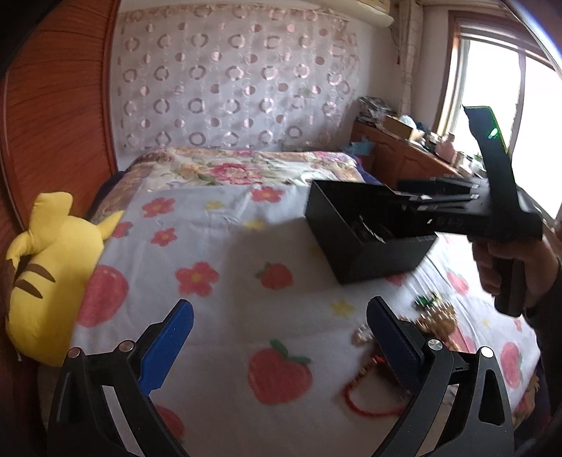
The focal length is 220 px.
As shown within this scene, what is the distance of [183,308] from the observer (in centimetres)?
9.5

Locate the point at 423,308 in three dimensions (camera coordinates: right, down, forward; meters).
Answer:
(0.160, 0.077, 0.196)

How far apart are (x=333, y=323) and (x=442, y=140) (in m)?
1.866

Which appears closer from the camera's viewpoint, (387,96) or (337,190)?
(337,190)

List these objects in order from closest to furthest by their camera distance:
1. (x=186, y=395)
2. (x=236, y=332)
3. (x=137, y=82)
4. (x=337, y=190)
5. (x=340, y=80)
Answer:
(x=186, y=395)
(x=236, y=332)
(x=337, y=190)
(x=137, y=82)
(x=340, y=80)

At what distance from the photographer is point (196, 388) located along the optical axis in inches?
4.72

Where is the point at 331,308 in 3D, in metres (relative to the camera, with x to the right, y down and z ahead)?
(0.047, 0.064, 0.191)

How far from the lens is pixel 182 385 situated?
11.9 cm

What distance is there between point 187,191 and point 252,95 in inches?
69.69

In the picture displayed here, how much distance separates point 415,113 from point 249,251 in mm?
2305

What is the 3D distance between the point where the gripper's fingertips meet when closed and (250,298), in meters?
0.068

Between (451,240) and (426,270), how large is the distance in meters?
0.146

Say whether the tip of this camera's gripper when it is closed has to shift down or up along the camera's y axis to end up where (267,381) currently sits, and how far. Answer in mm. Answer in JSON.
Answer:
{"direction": "down", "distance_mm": 69}

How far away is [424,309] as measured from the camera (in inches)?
7.65

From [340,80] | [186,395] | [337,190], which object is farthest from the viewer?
[340,80]

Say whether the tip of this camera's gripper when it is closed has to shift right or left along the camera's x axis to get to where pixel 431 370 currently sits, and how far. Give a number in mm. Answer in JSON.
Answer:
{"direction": "right", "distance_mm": 49}

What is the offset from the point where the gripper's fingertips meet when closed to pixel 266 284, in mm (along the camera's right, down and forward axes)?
(-14, 8, 74)

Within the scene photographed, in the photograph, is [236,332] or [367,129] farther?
[367,129]

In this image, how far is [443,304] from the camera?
0.184 metres

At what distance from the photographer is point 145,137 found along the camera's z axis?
61.30 inches

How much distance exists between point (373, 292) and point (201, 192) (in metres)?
0.281

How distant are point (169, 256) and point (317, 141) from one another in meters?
2.122

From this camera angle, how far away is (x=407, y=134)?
1.404 meters

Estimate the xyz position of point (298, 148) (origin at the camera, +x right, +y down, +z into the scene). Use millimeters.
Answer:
(181, -909, 2045)

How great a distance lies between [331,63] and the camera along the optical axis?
4.921 feet

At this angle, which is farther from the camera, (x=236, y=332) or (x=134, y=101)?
(x=134, y=101)

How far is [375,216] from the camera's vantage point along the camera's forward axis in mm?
304
